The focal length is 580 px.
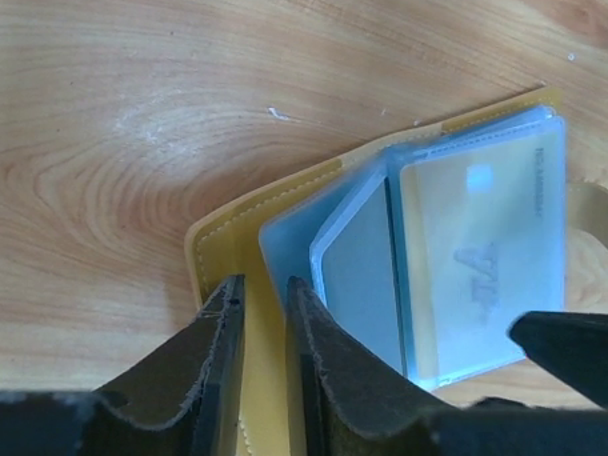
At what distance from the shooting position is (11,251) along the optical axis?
13.9 centimetres

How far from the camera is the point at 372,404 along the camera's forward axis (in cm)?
7.4

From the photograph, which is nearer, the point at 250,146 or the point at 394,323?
the point at 250,146

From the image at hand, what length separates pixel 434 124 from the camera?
19.7cm

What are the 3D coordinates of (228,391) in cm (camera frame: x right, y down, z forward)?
(-1.2, 2.5, 9.0)

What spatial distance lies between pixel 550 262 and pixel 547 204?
23mm

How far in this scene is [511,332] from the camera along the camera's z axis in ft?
0.595

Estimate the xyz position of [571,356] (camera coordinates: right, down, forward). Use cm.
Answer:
(7.7, 3.7, 17.1)

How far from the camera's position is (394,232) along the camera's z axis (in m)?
0.183

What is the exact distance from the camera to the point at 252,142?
16.5 cm

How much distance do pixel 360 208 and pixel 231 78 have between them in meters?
0.052

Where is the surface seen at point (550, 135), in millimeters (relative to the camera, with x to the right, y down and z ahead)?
(79, -30, 190)

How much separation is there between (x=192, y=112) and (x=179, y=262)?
42mm

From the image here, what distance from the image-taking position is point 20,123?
132mm

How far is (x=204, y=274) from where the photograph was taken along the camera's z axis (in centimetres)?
16.0

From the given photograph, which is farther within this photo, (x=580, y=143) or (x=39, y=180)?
(x=580, y=143)

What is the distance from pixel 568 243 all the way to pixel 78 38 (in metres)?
0.215

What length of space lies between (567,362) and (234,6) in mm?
138

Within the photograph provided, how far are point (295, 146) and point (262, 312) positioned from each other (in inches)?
1.98

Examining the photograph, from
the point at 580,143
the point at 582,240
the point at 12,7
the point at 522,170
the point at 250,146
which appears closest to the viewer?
the point at 12,7

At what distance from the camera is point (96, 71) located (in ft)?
0.450

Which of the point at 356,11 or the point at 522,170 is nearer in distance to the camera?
the point at 356,11

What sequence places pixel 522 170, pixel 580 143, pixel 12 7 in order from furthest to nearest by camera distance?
1. pixel 580 143
2. pixel 522 170
3. pixel 12 7
